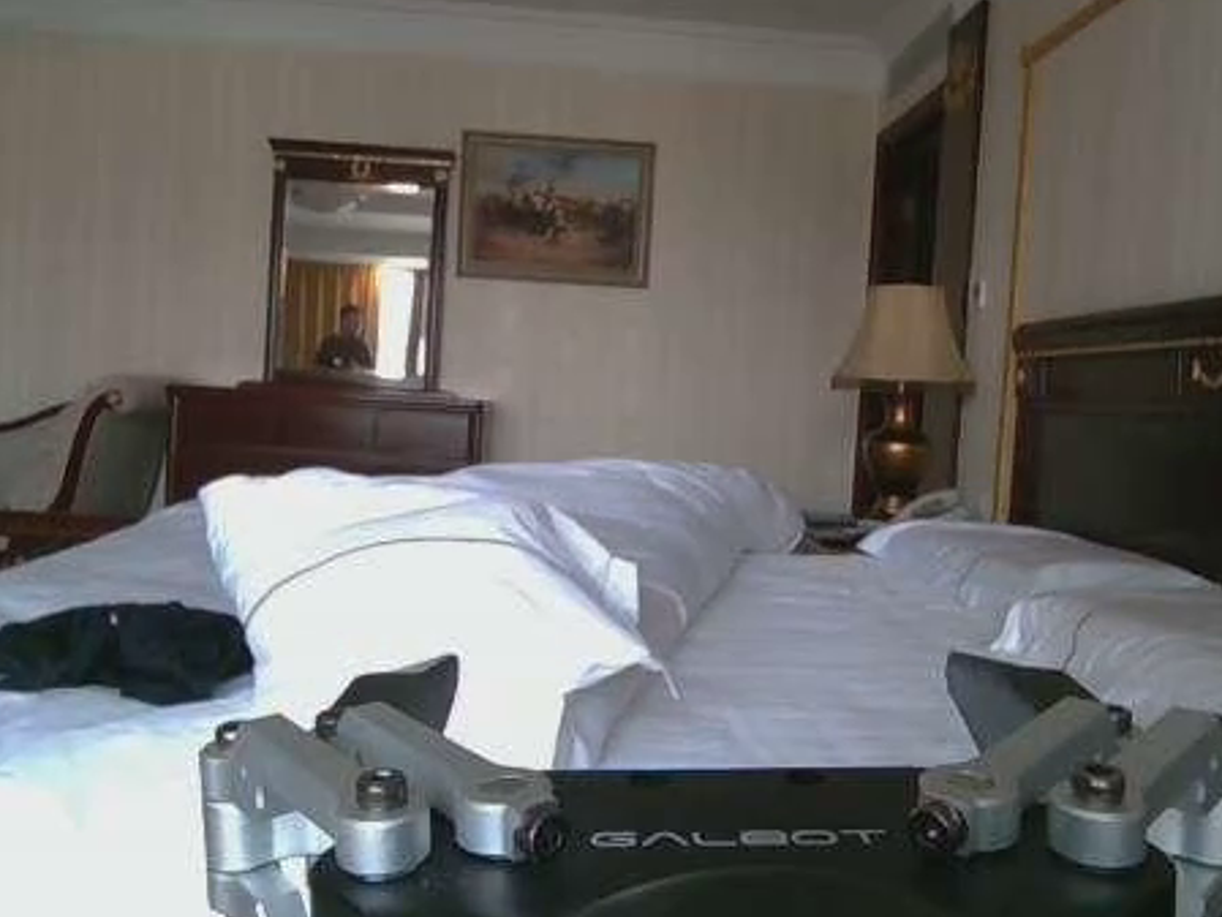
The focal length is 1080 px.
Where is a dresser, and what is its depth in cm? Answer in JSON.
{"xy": [265, 428], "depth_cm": 389.7}
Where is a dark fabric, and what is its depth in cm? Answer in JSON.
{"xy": [167, 654], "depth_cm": 106.2}
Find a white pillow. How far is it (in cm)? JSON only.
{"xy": [355, 578], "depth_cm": 102.2}
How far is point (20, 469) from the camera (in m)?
4.15
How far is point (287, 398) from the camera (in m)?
3.90
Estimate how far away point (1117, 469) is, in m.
2.31
